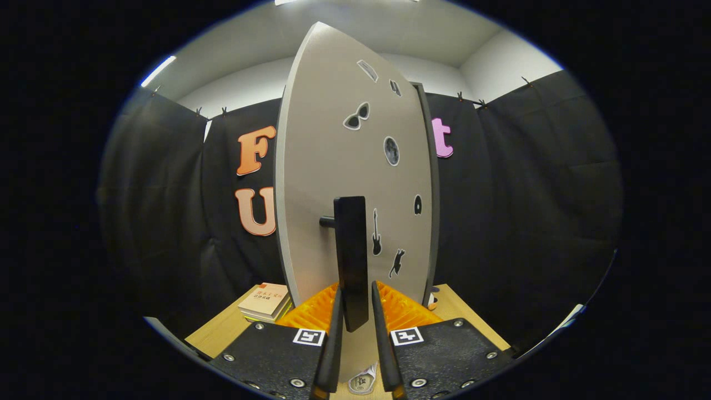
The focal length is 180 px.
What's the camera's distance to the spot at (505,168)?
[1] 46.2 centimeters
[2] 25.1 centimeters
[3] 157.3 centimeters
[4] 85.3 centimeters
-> 4
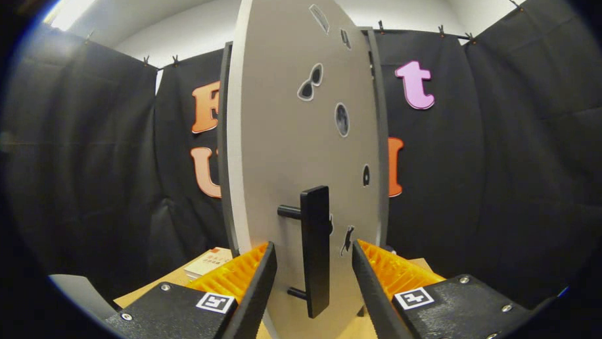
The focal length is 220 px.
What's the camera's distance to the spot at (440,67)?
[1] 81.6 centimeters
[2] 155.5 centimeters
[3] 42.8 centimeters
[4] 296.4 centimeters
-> 1
